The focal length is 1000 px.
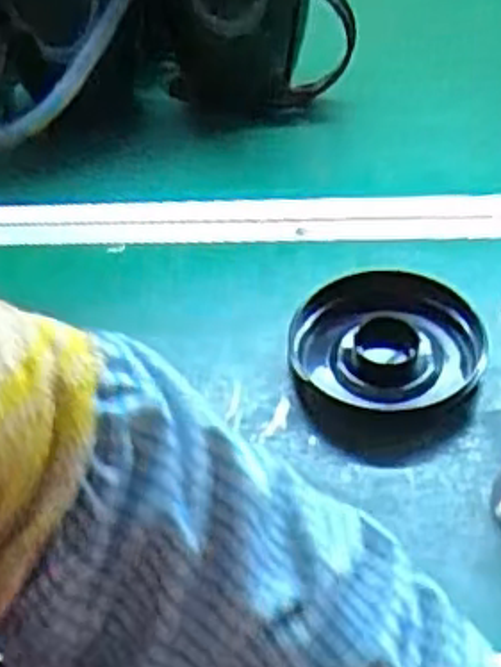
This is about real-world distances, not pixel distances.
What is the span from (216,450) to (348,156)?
1.843 feet

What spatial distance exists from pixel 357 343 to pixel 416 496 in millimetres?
117

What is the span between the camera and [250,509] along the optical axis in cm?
35.6

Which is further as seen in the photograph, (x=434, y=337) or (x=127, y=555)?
(x=434, y=337)

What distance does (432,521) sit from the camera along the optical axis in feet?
1.880

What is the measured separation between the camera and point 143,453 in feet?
1.124

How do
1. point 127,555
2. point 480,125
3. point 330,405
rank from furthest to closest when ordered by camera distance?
point 480,125 → point 330,405 → point 127,555

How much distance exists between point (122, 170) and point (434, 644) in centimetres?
65.9

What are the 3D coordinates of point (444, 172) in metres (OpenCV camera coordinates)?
(0.172, -0.142, 0.879)

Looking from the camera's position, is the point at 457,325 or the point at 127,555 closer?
the point at 127,555

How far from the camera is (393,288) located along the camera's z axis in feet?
2.155

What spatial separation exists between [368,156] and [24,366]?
0.591m

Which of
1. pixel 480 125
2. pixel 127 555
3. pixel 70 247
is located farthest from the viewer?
pixel 480 125

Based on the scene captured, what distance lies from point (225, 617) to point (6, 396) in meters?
0.108

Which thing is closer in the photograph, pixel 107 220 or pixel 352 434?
pixel 352 434

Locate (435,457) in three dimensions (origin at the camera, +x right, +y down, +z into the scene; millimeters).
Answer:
(112, 75, 602)

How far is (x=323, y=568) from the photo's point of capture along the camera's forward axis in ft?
1.165

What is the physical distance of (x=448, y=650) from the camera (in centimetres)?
36.2

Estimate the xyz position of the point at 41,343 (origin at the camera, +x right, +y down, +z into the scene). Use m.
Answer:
(-0.073, 0.003, 0.347)

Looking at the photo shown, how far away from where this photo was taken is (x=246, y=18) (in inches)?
32.88

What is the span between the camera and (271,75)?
2.920 ft

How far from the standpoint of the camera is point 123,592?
341 millimetres

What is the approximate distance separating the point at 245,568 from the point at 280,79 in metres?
0.639
